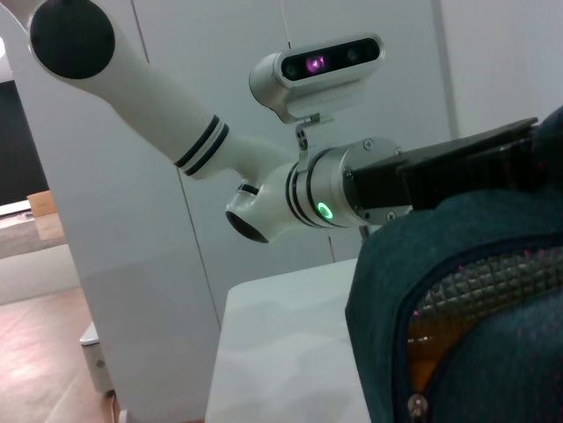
[INFO] the spot at pixel (89,251) z distance from camera (cm): 149
[INFO] the spot at pixel (9,219) depth from viewpoint (cm): 439
[INFO] the spot at pixel (42,126)–the spot at pixel (201,344) distance (cm): 74
[INFO] the spot at pixel (347,169) z distance from camera (cm): 33
[INFO] sensor-to-spot at pixel (42,126) distance (cm): 140
[INFO] closer: the spot at pixel (53,240) or the spot at pixel (70,34): spot at pixel (70,34)
